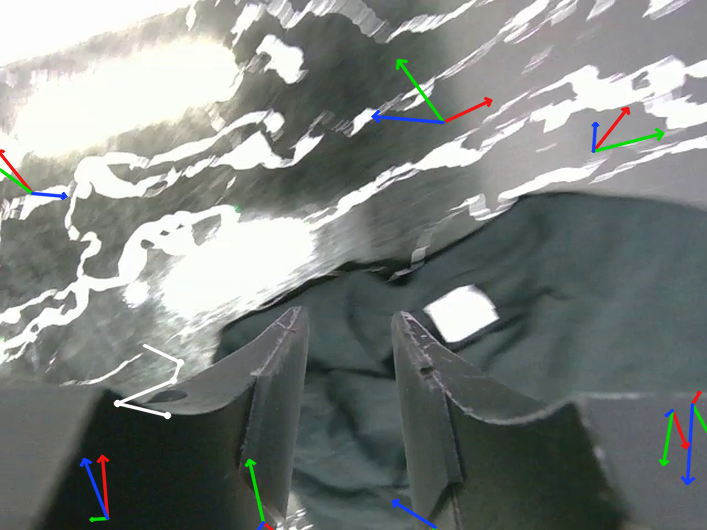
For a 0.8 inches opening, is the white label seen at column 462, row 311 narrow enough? no
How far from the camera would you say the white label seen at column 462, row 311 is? 11.0 inches
